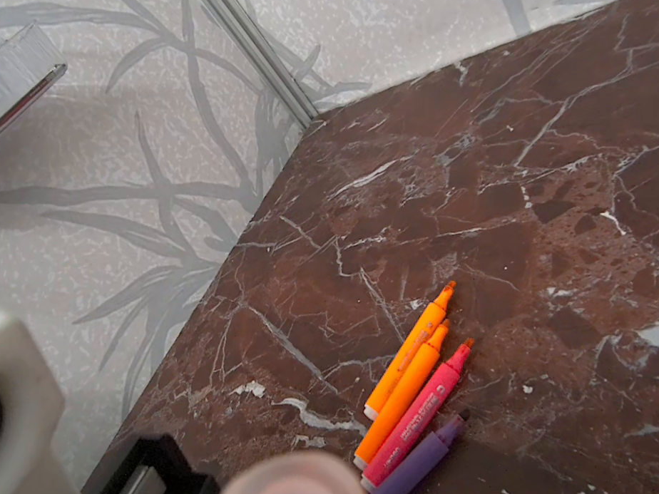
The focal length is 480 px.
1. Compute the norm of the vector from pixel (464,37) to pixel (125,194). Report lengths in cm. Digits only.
51.5
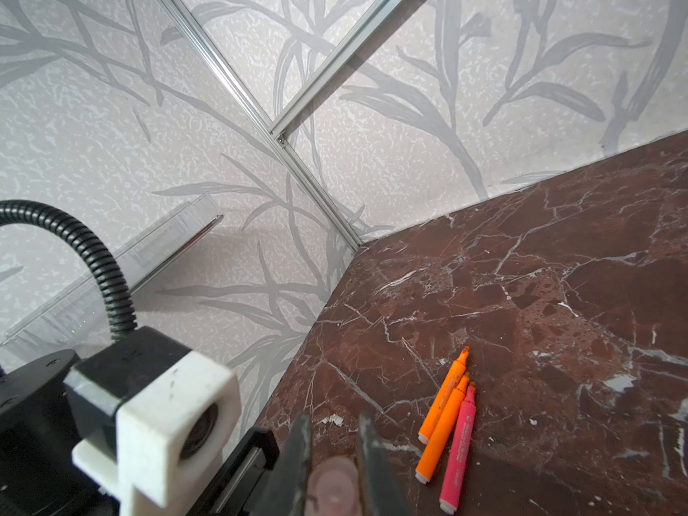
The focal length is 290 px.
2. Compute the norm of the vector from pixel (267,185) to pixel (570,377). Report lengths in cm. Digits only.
70.6
